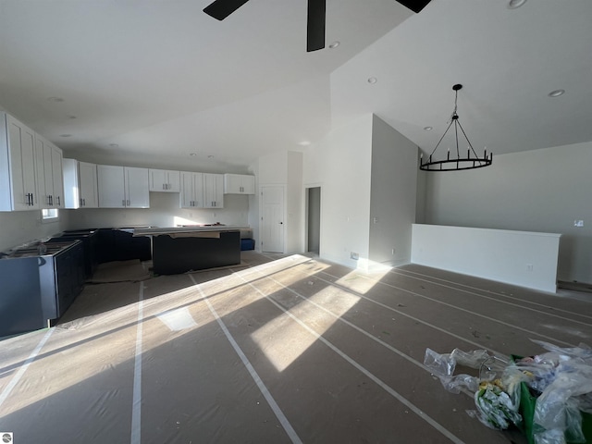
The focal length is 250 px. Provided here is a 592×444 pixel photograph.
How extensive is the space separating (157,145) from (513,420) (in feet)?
22.9

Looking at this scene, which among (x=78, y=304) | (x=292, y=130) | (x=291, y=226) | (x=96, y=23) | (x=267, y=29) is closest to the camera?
(x=96, y=23)

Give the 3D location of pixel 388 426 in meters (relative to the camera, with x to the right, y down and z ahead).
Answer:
(0.60, 1.33, 1.65)

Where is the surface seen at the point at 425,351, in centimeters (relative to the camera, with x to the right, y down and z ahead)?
(125, 126, 247)

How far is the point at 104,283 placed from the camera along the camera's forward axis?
14.6 ft

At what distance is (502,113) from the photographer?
14.1 feet

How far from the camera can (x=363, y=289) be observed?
425cm

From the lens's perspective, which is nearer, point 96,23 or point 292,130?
point 96,23

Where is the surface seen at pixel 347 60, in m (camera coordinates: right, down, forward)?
(0.73, -2.31, 3.64)

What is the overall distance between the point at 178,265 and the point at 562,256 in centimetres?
752

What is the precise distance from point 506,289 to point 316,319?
3.56 meters

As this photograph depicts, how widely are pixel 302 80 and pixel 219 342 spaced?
3.69 meters

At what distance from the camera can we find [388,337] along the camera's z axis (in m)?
2.75

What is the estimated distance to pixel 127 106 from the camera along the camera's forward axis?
3551 mm

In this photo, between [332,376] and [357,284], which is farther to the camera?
[357,284]

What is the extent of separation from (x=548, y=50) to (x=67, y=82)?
546cm

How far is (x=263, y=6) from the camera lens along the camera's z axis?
218cm

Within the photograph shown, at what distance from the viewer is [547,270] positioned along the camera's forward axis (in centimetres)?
424

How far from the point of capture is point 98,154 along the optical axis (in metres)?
6.34

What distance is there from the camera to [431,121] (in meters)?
4.91

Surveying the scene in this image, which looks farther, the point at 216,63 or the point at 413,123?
the point at 413,123

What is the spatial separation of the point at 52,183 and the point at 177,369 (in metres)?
3.59

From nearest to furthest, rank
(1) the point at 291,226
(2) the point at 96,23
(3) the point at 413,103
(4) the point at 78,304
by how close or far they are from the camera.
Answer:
(2) the point at 96,23, (4) the point at 78,304, (3) the point at 413,103, (1) the point at 291,226
